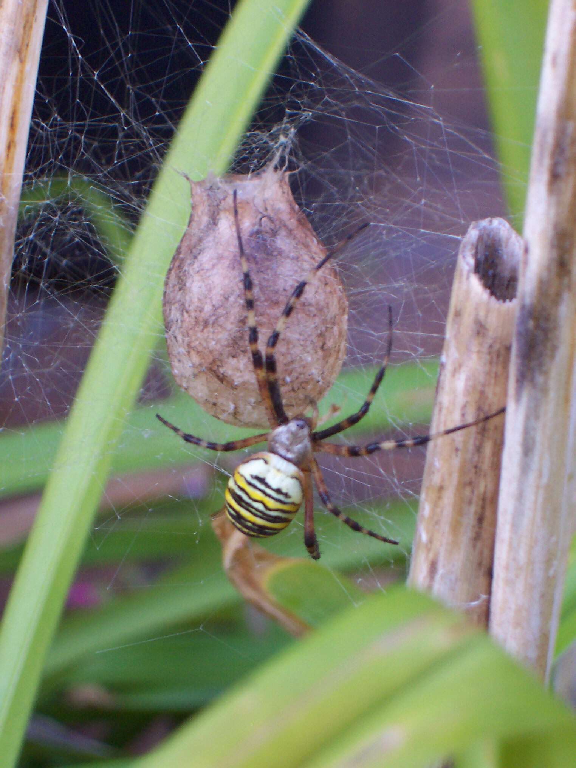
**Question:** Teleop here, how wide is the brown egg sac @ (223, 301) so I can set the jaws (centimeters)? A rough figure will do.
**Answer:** Approximately 2 cm.

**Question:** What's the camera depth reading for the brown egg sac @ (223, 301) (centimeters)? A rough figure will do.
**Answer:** Close to 9 cm.

